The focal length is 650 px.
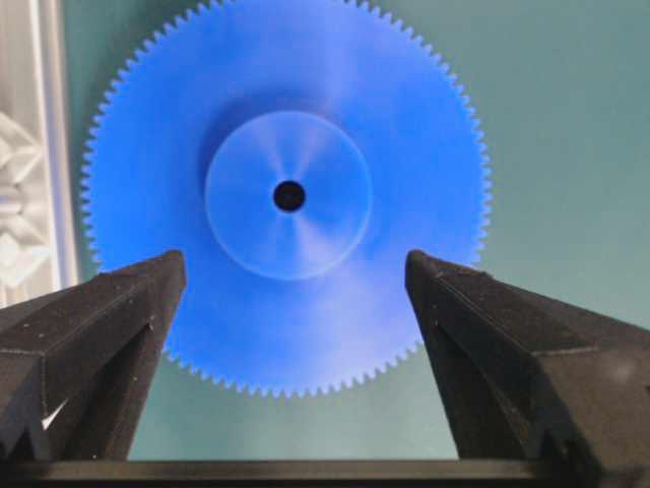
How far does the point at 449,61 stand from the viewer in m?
0.279

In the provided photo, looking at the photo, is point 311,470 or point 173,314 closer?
point 311,470

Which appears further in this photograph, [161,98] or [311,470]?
[161,98]

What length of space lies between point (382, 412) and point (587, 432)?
215 mm

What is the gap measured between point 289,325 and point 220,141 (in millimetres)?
79

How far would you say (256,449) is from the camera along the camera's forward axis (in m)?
0.293

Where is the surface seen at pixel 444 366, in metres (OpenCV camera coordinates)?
(0.028, 0.027, 0.137)

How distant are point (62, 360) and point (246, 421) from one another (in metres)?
0.201

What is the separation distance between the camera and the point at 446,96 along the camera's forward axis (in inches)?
10.34

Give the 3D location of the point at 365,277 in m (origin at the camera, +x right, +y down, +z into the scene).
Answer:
(0.021, 0.015, 0.264)

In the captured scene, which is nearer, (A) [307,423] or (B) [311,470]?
(B) [311,470]

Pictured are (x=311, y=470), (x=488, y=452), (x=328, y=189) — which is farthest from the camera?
(x=328, y=189)

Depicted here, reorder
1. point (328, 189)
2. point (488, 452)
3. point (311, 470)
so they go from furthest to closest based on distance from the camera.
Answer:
point (328, 189) → point (488, 452) → point (311, 470)

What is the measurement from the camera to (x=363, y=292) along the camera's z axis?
10.41 inches

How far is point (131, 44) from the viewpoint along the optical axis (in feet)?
0.899

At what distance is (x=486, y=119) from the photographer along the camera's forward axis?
280mm

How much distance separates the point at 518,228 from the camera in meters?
0.284

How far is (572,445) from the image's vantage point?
0.086 metres

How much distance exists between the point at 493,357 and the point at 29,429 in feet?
0.233

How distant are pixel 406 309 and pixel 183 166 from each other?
0.354 ft

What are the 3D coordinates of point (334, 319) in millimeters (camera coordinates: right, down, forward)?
(9, 33, 266)

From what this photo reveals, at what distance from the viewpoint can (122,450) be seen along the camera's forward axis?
127 millimetres

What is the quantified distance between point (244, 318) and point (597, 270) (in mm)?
158
